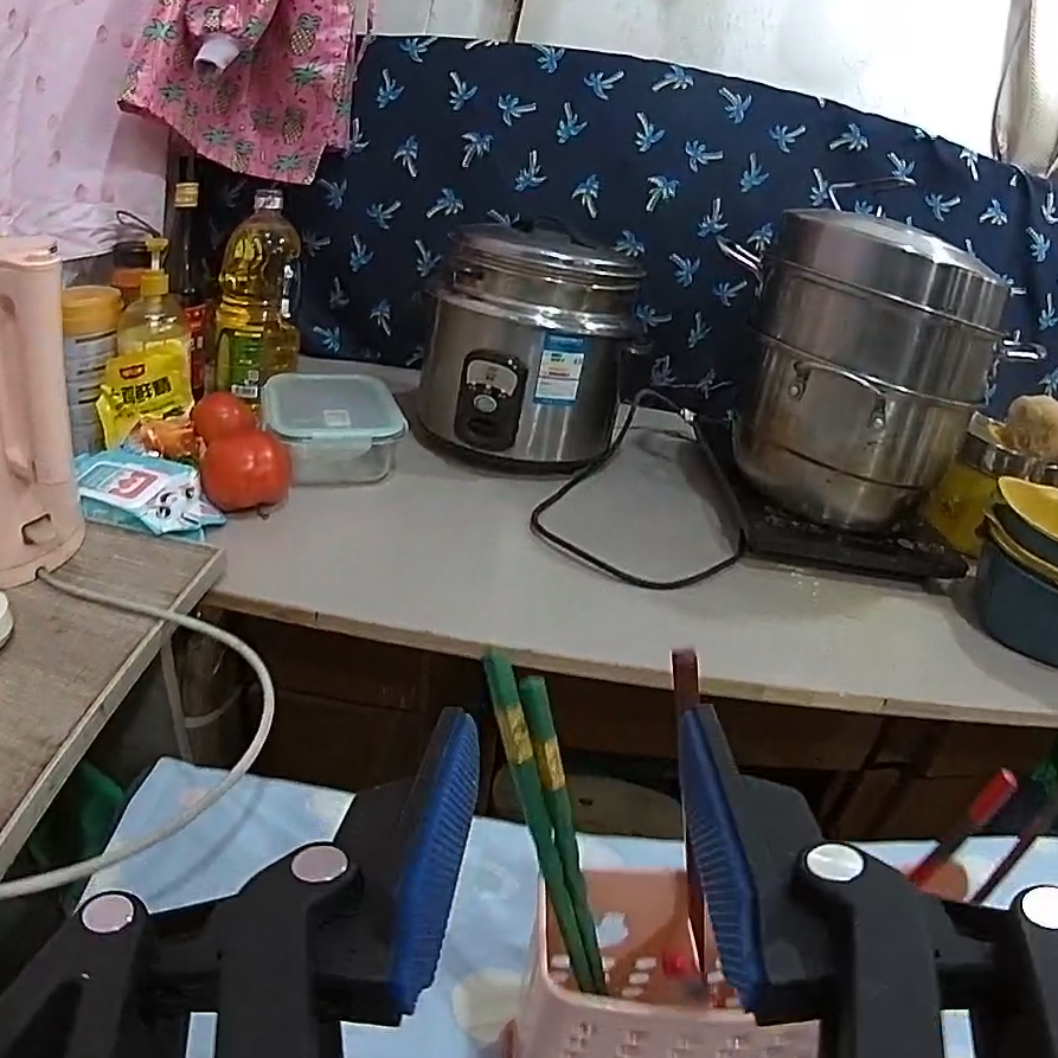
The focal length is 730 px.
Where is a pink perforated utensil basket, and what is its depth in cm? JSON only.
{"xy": [661, 1046], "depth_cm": 21.4}
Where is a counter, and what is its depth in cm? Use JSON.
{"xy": [576, 584], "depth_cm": 64.4}
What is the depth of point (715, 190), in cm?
92.1
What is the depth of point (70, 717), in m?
0.344
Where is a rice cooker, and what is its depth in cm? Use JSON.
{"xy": [529, 359], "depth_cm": 75.0}
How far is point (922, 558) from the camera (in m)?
0.758
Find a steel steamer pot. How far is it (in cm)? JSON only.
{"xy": [872, 371], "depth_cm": 66.3}
